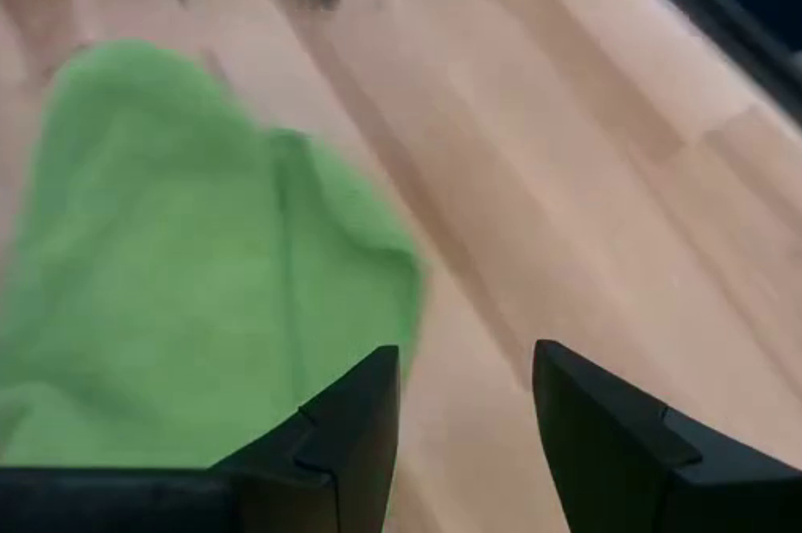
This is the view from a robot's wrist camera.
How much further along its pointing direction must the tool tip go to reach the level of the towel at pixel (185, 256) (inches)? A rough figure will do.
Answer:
around 4 inches
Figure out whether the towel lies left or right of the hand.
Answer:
left
